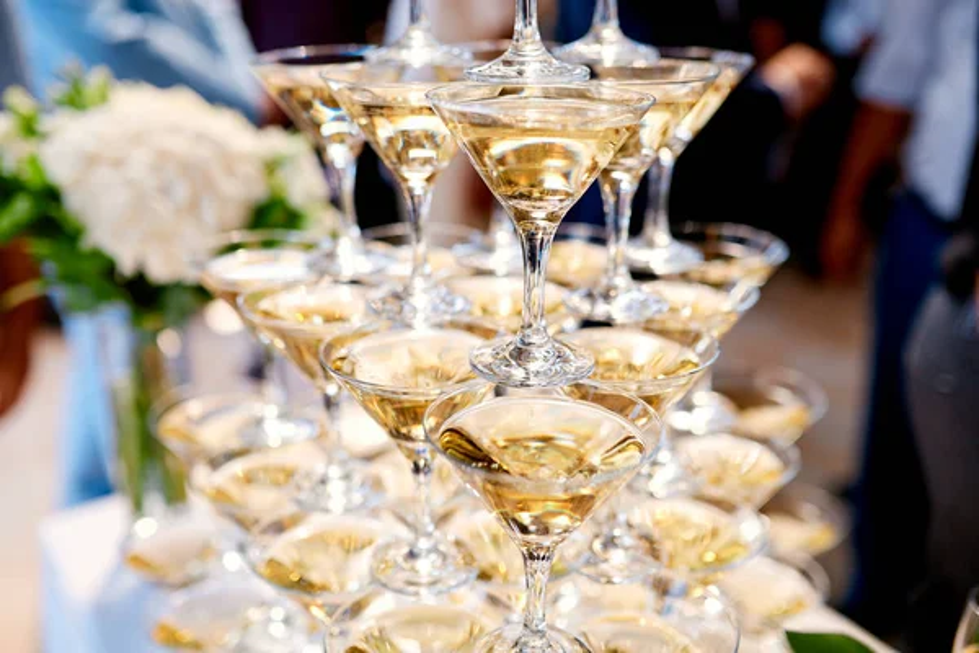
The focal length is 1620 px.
What's the depth of the martini glass located at (537, 191) in this frame?
Answer:
About 29.4 in from the camera.
Need depth of the flower vase from the camera.
Answer:
It's about 48.5 in away.
I'd like to know which is nearer the camera: the point at (136, 30) or the martini glass rim located at (552, 399).
Answer:
The martini glass rim located at (552, 399) is in front.
How far from the camera would you say the glass base located at (531, 363) is?
Answer:
That's 29.6 in.
Distance of the martini glass rim located at (552, 399) relative to the point at (59, 537)?
Answer:
Approximately 24.2 in.
What distance separates the white hydrangea flower from the camera?
Answer:
The camera is 42.8 in from the white hydrangea flower.
How far into the scene is the point at (59, 537), counting from the camera?
Answer:
Somewhere near 48.7 in.
How far is the martini glass located at (537, 191) to the flower vase located at (139, 405)?
Answer:
My estimate is 22.7 in.
